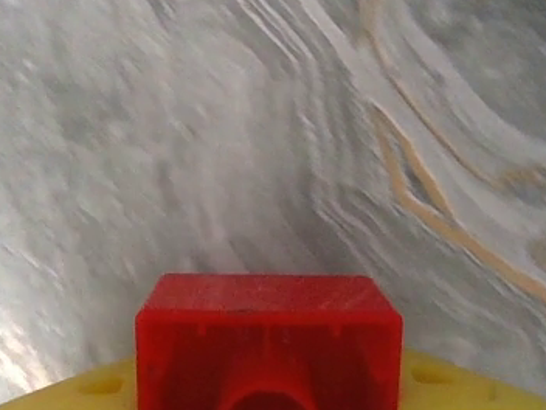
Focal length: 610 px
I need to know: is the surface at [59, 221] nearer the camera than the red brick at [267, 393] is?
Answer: Nope.
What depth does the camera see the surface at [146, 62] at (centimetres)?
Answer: Its depth is about 9.6 centimetres.
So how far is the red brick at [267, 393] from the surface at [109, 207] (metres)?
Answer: Looks like 0.042 metres.
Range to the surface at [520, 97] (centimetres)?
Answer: 9.7 centimetres.
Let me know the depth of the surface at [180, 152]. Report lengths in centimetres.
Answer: Estimated at 9.7 centimetres.
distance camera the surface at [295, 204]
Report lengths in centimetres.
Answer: The depth is 9.8 centimetres.
